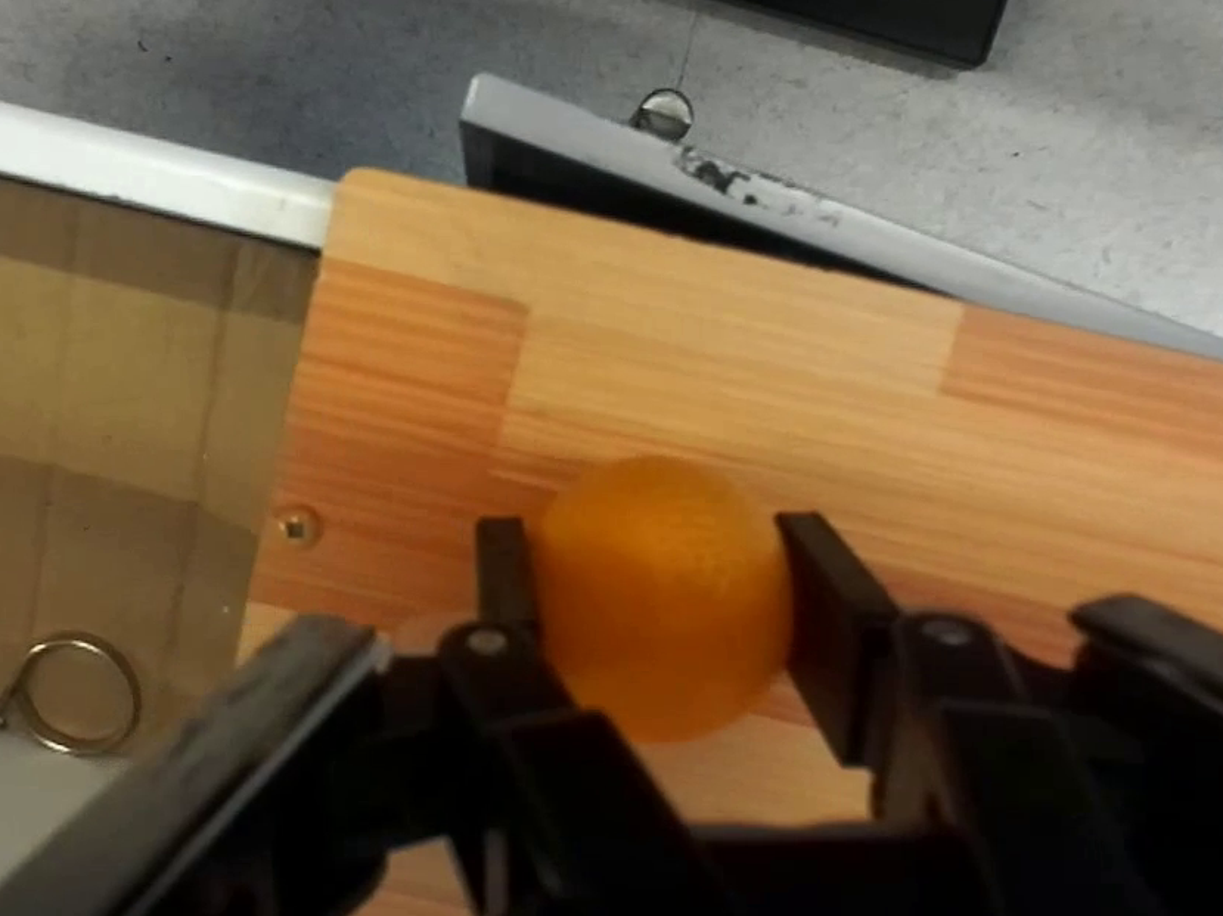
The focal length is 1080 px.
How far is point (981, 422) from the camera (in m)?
0.18
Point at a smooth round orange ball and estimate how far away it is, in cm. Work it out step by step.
Position in the image: (661, 612)
Endpoints: (642, 456), (686, 739)
Size in the image = √((686 − 642)² + (739 − 456)²) = 286 px
True size ≈ 4.2 cm
Distance = focal length × true size ÷ size in the image = 1080 × 4.2 ÷ 286 = 15.9 cm
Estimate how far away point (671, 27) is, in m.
0.74
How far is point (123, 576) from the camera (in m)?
0.30
